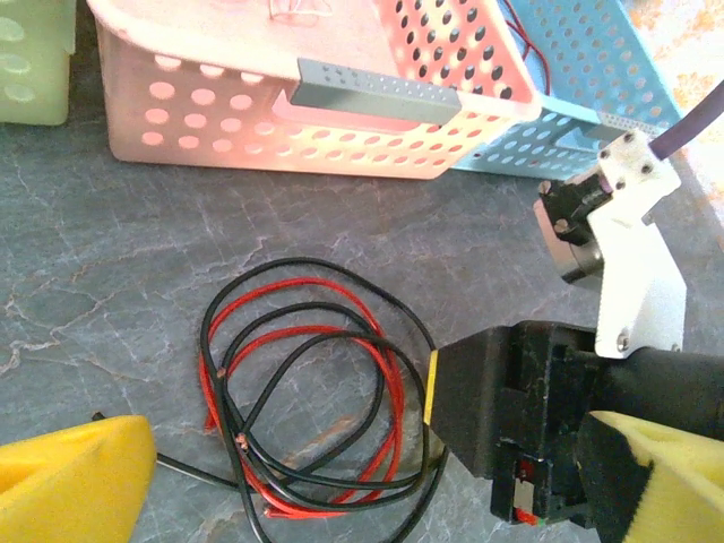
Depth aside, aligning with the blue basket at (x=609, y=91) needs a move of 22 cm to the right and 5 cm up.
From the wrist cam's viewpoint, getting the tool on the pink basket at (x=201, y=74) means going up.
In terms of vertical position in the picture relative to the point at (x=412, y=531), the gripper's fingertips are further up.
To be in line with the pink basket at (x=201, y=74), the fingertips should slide 6 cm to the left.
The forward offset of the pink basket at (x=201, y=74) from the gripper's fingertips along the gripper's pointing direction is 10 cm.
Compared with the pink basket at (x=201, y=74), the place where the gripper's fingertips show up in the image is lower.
